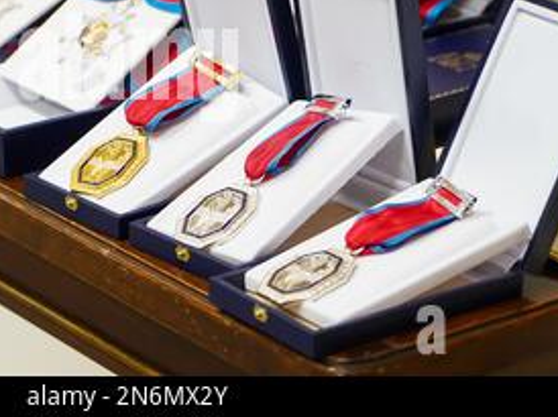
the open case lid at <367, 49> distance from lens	1.57 meters.
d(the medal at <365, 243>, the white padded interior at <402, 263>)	0.03 meters.
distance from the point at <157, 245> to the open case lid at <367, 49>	0.18 meters.
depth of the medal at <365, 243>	1.49 meters.
